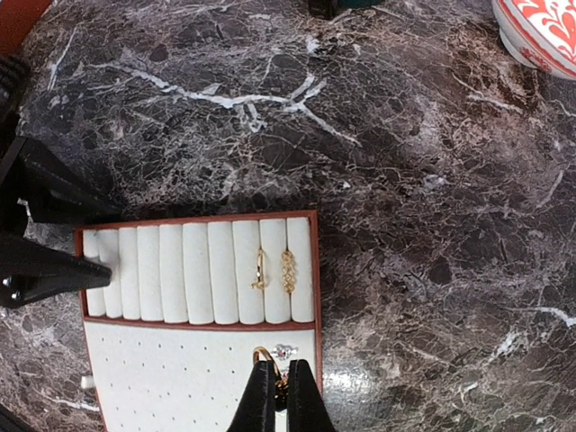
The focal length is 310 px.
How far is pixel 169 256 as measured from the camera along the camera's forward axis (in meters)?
0.165

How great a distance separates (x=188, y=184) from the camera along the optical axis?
190 millimetres

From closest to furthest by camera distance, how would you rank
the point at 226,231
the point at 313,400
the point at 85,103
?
the point at 313,400, the point at 226,231, the point at 85,103

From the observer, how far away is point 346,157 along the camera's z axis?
0.590 ft

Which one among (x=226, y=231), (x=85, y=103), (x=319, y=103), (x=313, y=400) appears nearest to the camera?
(x=313, y=400)

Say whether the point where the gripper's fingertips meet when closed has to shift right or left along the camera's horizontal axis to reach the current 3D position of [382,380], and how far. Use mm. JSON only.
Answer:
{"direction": "right", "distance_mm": 64}

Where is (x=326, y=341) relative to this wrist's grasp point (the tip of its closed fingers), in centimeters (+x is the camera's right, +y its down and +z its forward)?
(2.8, 2.3, 8.0)

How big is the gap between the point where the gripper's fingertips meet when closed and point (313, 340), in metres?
0.064

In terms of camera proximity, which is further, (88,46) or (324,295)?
(88,46)

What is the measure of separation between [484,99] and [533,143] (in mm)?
49

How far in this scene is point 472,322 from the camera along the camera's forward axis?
16.3 cm

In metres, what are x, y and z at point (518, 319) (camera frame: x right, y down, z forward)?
(0.163, 0.070, 0.158)

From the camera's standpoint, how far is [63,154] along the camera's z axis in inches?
8.08

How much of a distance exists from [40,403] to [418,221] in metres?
0.358

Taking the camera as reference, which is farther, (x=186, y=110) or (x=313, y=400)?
(x=186, y=110)

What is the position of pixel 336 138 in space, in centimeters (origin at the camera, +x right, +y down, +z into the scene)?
(3.4, -4.8, 18.1)

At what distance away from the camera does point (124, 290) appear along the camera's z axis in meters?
0.167

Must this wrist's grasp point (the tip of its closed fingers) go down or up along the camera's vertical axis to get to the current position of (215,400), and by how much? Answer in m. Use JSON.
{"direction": "down", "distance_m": 0.056}

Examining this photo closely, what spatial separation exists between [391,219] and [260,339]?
101mm

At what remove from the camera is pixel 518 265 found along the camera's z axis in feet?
0.529

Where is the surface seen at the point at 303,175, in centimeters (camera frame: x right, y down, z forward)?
(1.4, -2.4, 18.2)

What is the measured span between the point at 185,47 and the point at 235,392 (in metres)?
0.234

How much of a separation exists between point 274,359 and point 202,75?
0.186 m

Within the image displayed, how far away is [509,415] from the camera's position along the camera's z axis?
0.152m

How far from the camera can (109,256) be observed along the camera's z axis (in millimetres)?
170

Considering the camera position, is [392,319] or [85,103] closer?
[392,319]

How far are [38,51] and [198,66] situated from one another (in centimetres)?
20.9
